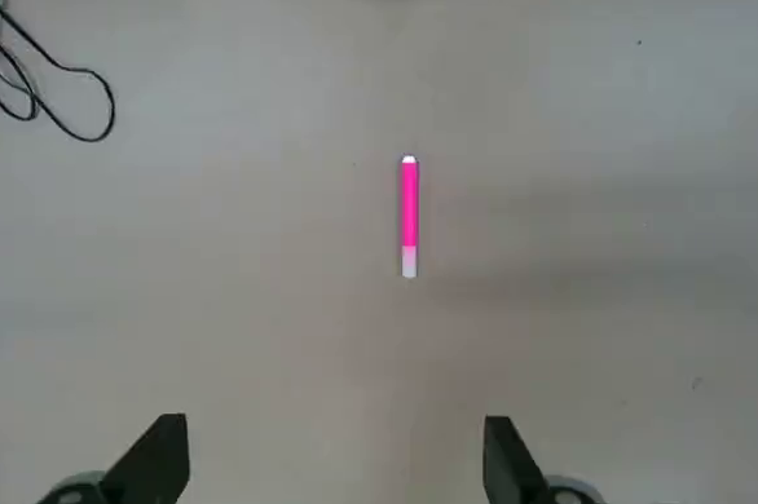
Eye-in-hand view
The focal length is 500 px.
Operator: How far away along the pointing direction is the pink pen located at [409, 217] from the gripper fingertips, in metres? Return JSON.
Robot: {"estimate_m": 0.411}
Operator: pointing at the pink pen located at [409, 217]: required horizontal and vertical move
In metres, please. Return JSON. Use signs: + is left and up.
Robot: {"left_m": -0.050, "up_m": 0.046}
